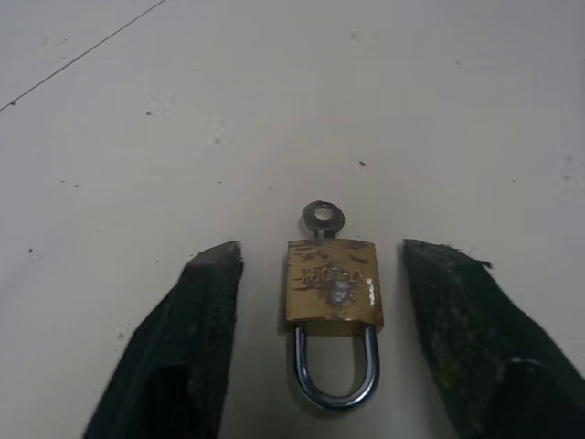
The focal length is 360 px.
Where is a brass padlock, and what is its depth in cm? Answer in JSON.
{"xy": [332, 273], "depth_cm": 8.9}
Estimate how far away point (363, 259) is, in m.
0.092
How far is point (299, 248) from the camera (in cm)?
9.6
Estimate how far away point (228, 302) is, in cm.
8.3
